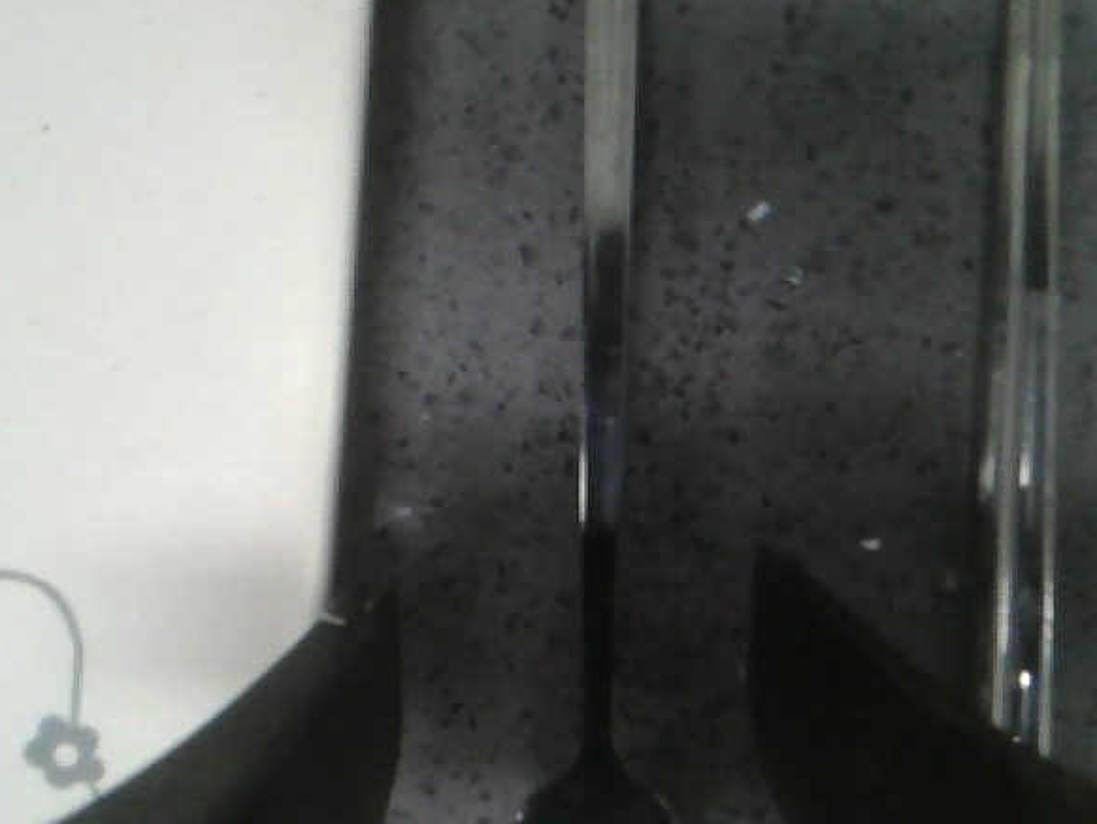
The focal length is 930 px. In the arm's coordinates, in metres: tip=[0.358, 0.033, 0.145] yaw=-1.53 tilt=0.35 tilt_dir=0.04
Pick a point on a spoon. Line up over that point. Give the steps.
Spoon: pixel (592, 821)
Where the gripper would land: (585, 594)
Offset right in the image ≈ 0.001 m
Offset up in the image ≈ -0.033 m
Image right, in the arm's axes = (cos(yaw), sin(yaw)) = (cos(-1.53), sin(-1.53)) = (0.041, -0.999)
Image up, in the arm's axes = (-sin(yaw), cos(yaw)) = (0.999, 0.041)
Move = offset right × image right + offset up × image up = 0.001 × (0.041, -0.999) + (-0.033) × (0.999, 0.041) = (-0.033, -0.002) m
Target = tip + move = (0.358, 0.033) + (-0.033, -0.002) = (0.325, 0.031) m
Length of the move = √((-0.033)² + (-0.002)²) = 0.033 m
Lined up already (within 0.02 m)? 0.033 ≥ 0.02, so no
